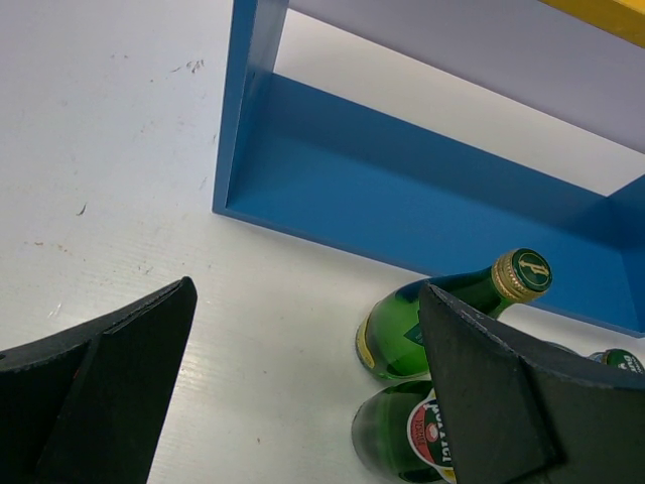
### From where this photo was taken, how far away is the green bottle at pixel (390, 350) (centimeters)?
29.3

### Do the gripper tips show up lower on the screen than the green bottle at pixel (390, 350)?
no

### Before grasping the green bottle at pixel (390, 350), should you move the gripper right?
yes

